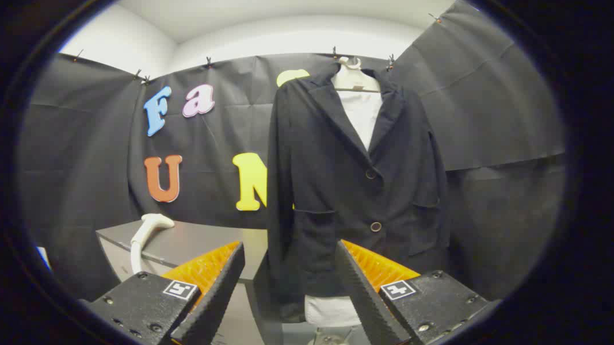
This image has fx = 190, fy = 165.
Q1. checking depth order, the grey counter at pixel (197, 237) or the dark jacket at pixel (358, 191) nearer the camera?
A1. dark jacket

Q2. checking depth order, point (416, 75) or the garment steamer at pixel (146, 237) nearer the camera?
A2. garment steamer at pixel (146, 237)

Q3. checking depth order, point (252, 304) or point (395, 169) nearer the camera?
A3. point (252, 304)

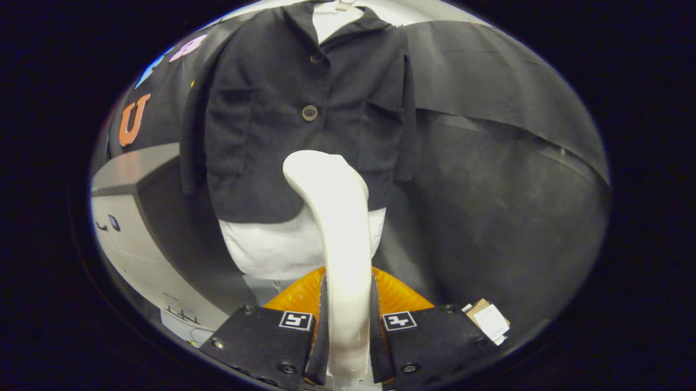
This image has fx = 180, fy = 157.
Q4. checking depth order, point (287, 295) or point (409, 323) nearer the camera?
A4. point (409, 323)

Q5. checking depth order, point (478, 128) or point (443, 107) nearer the camera?
A5. point (478, 128)

Q6. checking depth order, point (299, 74) or point (307, 298) nearer the camera?
A6. point (307, 298)

